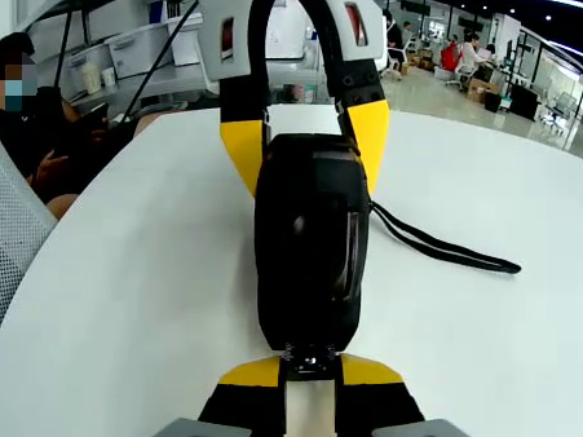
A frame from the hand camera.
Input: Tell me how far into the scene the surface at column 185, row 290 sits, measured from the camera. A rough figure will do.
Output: Around 0.16 m
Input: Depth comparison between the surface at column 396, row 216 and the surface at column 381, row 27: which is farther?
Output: The surface at column 396, row 216
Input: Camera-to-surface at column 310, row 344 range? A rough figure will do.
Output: Around 0.10 m
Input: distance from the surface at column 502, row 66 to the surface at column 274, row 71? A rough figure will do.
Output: Around 4.95 m
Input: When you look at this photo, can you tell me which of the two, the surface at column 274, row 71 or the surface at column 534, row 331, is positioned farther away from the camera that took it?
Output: The surface at column 274, row 71
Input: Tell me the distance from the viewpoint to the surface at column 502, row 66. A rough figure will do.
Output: Around 3.18 m
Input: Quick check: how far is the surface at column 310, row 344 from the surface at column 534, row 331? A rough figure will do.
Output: Around 0.16 m
